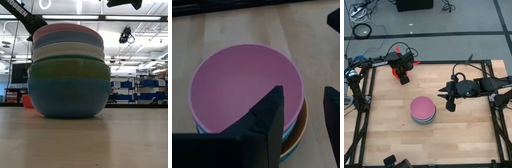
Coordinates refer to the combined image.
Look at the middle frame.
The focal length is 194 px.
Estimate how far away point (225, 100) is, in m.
0.295
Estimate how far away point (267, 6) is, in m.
0.615
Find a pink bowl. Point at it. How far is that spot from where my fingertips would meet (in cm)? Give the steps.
Where the fingertips would meet: pixel (302, 95), depth ≈ 10.9 cm
Pink bowl: pixel (247, 85), depth ≈ 31.7 cm
Forward = object depth − fingertip depth = 31.7 − 10.9 = 20.8 cm
Right of the fingertips ≈ -7.1 cm
Down from the fingertips ≈ 1.9 cm
Total distance = √(forward² + right² + down²) = √(20.8² + (-7.1)² + 1.9²) = 22.1 cm
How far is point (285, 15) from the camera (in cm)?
58.8
